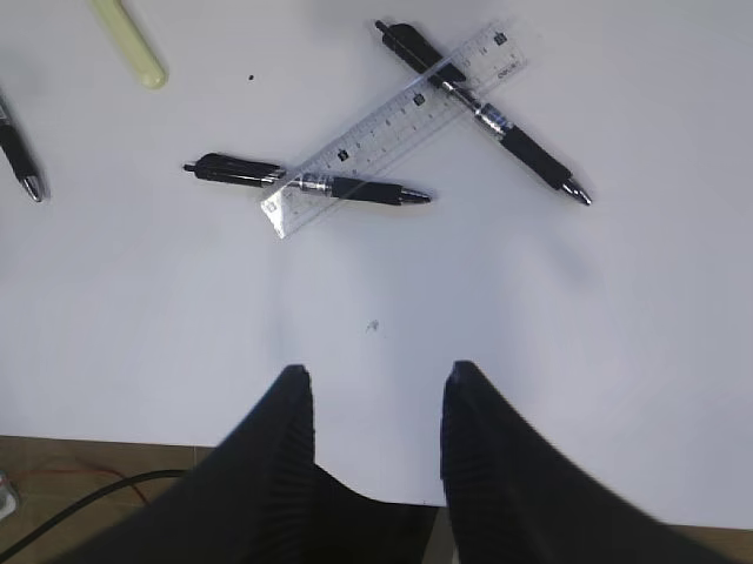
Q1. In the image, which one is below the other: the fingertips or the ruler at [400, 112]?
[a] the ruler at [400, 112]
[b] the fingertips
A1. b

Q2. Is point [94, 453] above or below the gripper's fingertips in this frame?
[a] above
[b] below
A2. b

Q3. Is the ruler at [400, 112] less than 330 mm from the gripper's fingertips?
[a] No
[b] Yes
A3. b

